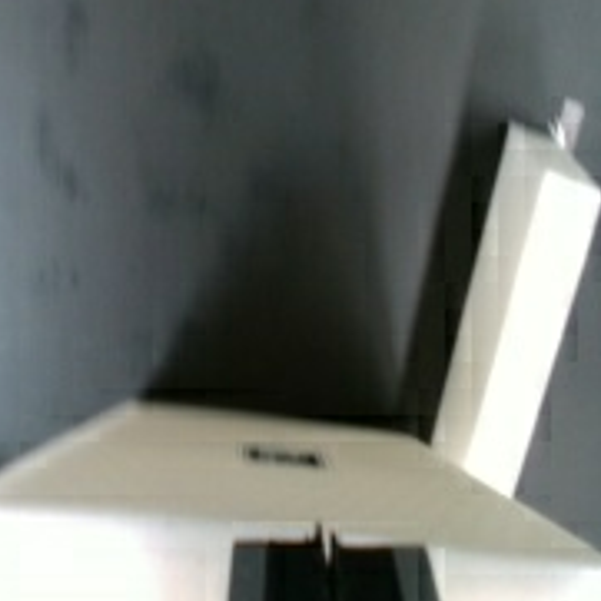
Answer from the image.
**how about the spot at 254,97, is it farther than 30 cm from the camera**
no

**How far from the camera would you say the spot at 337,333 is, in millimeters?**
216 mm

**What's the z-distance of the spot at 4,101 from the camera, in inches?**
7.3 in

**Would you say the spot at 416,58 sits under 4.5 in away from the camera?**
no

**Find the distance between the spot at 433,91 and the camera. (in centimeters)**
19.1 cm

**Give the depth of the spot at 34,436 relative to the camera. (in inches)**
8.8 in

